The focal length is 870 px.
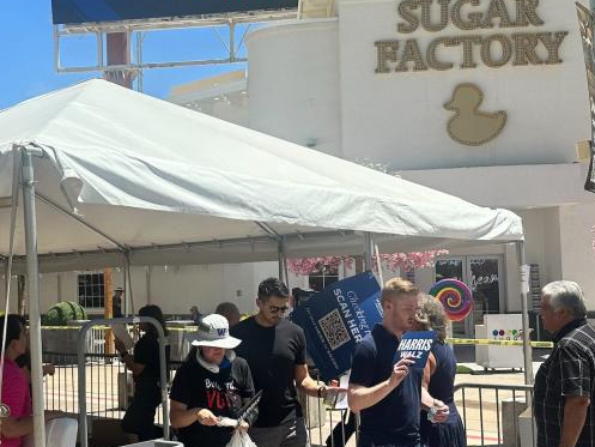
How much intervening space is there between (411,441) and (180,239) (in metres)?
5.21

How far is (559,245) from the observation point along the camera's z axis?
84.6 ft

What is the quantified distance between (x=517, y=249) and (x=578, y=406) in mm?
3781

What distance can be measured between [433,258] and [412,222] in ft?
60.1

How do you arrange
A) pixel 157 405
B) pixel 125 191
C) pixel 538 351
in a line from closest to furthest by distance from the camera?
pixel 125 191 < pixel 157 405 < pixel 538 351

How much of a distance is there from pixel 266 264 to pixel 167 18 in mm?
11872

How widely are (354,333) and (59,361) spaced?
14.1m

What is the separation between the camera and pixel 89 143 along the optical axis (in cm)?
460

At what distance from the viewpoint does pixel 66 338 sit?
22.8m

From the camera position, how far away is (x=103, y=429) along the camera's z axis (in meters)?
8.23

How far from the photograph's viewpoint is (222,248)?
9422mm

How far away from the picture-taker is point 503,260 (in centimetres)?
2705

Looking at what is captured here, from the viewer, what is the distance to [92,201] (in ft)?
13.9

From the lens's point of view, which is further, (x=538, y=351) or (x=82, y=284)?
(x=82, y=284)

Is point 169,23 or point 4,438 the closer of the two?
point 4,438

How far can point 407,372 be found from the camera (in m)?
4.51

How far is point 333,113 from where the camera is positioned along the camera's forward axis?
2755 centimetres

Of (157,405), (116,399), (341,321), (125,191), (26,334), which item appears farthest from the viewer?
(116,399)

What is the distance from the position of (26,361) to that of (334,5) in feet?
85.4

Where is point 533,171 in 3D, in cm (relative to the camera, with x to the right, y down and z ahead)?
(663, -143, 2534)

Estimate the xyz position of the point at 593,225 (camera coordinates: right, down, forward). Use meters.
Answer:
(8.44, 0.09, 25.78)

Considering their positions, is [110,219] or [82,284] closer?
[110,219]

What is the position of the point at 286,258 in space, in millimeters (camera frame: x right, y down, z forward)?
(-118, 363, 9011)
